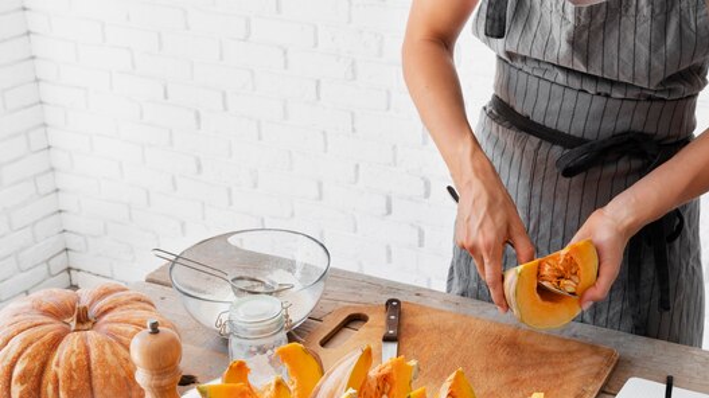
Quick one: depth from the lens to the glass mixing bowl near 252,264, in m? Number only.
2.071
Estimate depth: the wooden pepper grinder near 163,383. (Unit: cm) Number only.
161.9
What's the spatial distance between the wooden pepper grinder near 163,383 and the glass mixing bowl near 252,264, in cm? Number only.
47.5
